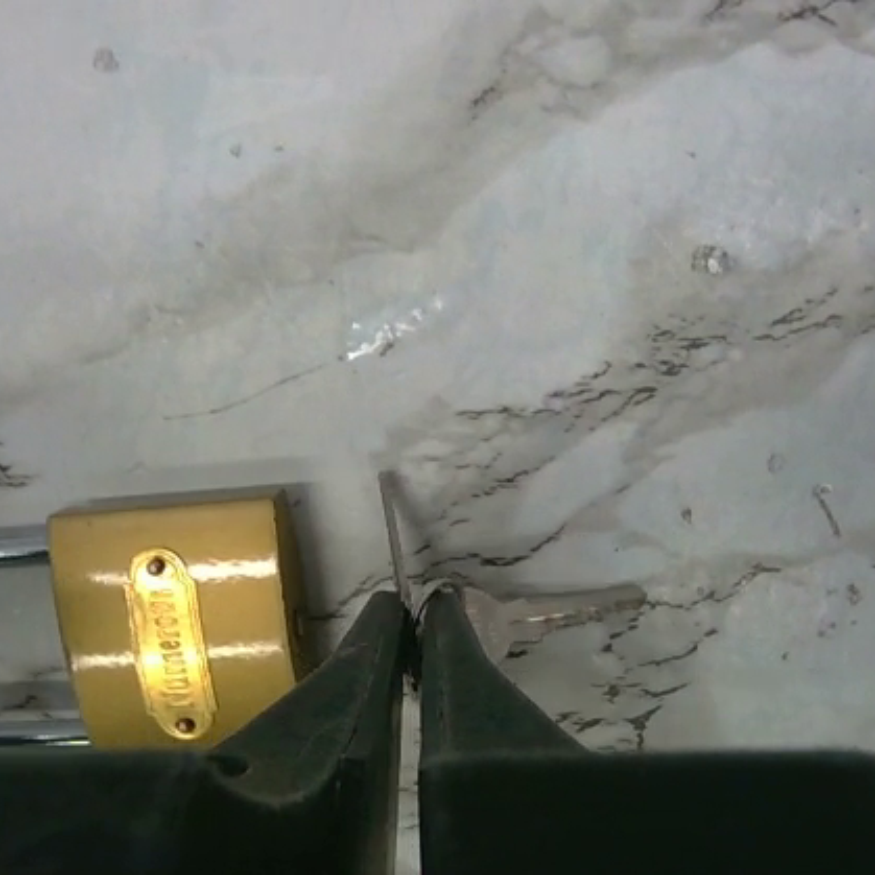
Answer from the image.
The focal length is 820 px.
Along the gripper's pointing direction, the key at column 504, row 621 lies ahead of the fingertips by 0.3 in.
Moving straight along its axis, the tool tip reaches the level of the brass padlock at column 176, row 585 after 0.3 in.
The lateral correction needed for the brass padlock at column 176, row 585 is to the left.
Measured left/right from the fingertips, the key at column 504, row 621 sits 0.7 in to the right.
